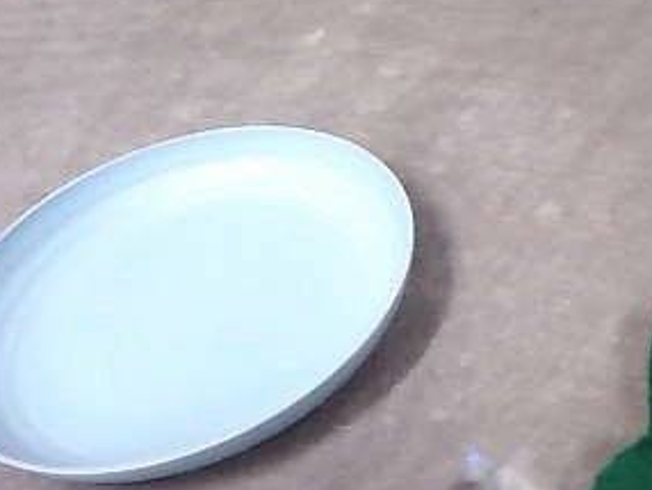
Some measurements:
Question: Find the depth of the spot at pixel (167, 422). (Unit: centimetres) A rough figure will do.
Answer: It's 41 cm away.

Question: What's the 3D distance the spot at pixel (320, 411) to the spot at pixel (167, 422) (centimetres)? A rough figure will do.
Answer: 6 cm

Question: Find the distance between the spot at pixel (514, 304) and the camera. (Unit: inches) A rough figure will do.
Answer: Roughly 16 in from the viewpoint.

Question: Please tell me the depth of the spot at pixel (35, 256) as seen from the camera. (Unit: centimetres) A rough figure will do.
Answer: Roughly 50 cm.

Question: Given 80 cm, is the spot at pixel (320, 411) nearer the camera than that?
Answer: Yep.

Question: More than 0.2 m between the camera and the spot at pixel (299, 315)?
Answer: Yep.

